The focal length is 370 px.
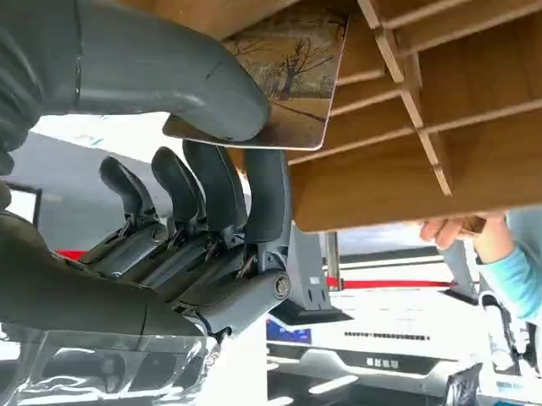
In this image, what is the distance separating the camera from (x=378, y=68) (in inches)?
5.99

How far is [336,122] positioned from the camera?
19.2 cm

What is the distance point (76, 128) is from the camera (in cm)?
34.3

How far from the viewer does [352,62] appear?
157 mm

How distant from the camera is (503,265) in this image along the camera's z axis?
2.390ft

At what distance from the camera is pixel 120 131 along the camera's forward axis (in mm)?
368

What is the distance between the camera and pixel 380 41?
0.134 metres

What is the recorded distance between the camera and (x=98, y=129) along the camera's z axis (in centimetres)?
35.3
